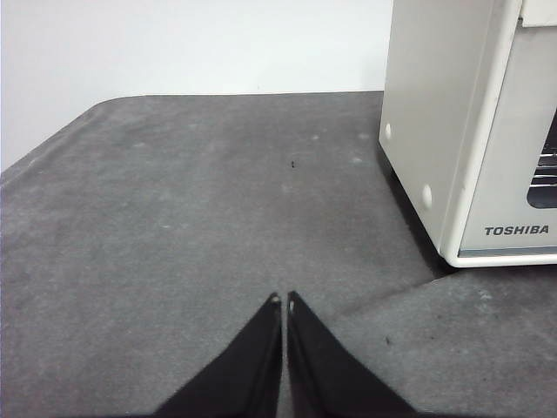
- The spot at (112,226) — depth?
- 36.7 cm.
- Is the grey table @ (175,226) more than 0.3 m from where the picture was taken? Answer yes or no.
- yes
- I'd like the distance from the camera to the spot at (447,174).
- Around 25.1 cm.
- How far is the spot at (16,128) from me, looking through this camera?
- The camera is 72.0 cm from the spot at (16,128).
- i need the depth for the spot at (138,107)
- I'd say 66.0 cm.
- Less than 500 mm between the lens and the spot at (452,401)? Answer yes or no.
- yes
